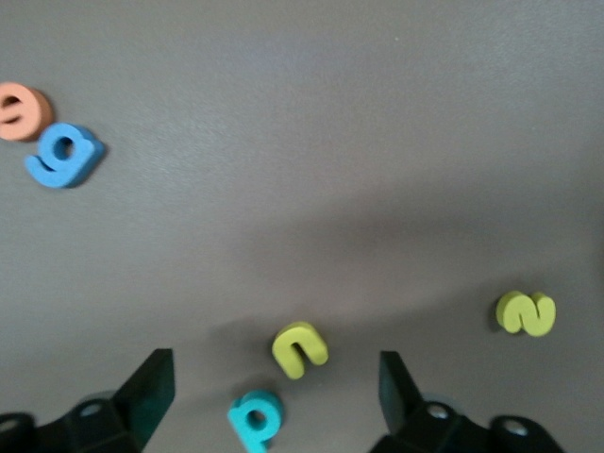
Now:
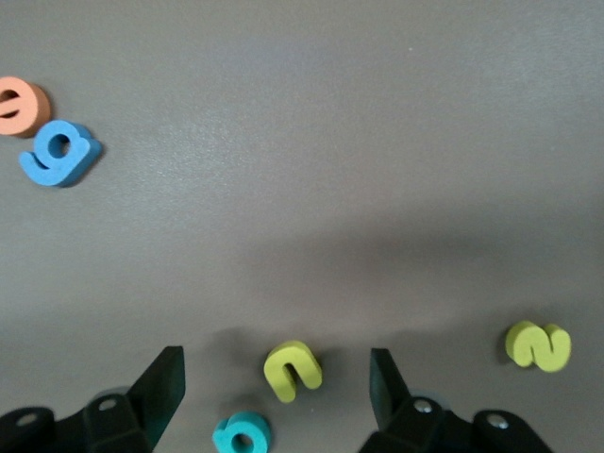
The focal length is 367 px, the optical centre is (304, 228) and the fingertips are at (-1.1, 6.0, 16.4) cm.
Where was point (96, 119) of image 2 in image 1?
[97, 120]
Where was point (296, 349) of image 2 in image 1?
[302, 329]
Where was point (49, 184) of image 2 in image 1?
[56, 186]
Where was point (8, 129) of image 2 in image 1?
[11, 134]
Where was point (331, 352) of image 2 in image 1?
[335, 330]
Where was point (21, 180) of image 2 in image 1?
[27, 183]
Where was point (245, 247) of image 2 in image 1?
[249, 236]
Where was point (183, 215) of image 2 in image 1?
[187, 209]
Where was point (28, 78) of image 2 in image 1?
[28, 83]
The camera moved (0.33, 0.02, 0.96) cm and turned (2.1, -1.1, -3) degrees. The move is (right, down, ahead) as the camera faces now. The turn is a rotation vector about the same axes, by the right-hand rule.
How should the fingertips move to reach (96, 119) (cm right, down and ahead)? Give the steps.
Same point in image 1: (97, 120)
Lens distortion: small
Without the rotation = (97, 120) rotated by (-2.1, 1.1, 3) degrees = (114, 125)
Shift in x = 114 - 96 = 18 px
Pixels from centre = 114 - 304 = -190 px
Depth = (focal length * move right - pixels from centre * move ahead) / shift = (367 * 0.33 - (-190) * 0.96) / 18 = (121.11 - (-182.4)) / 18 = 303.51 / 18 = 16.9 cm
Right of the camera = (x - centre x) * depth / focal length = (96 - 304) * 16.9 / 367 = -9.6 cm
Down from the camera = (y - centre y) * depth / focal length = (119 - 228) * 16.9 / 367 = -5.0 cm
Offset = (right, down, depth) - fingertips = (-9.6, -5.0, 16.9) - (-1.1, 6.0, 16.4) = (-8.5, -11.0, 0.5) cm
Between the fingers? no
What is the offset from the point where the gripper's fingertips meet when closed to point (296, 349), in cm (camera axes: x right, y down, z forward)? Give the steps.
Same point in image 1: (302, 329)
Lens distortion: small
Without the rotation = (302, 329) rotated by (-2.1, 1.1, 3) degrees = (303, 344)
Shift in x = 303 - 296 = 7 px, too small to triangulate
Estimated depth: about 16.9 cm
Right of the camera = (x - centre x) * depth / focal length = (296 - 304) * 16.9 / 367 = -0.4 cm
Down from the camera = (y - centre y) * depth / focal length = (349 - 228) * 16.9 / 367 = 5.6 cm
Offset = (right, down, depth) - fingertips = (-0.4, 5.6, 16.9) - (-1.1, 6.0, 16.4) = (0.7, -0.4, 0.5) cm
Between the fingers? maybe
